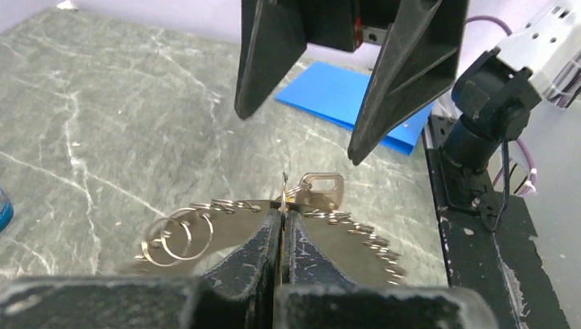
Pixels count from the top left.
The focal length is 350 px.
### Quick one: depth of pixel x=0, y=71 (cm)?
about 51.6 centimetres

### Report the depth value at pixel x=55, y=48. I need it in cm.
about 58.0 centimetres

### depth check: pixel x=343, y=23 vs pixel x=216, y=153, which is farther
pixel x=216, y=153

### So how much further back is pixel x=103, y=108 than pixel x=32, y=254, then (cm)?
about 16.2 centimetres

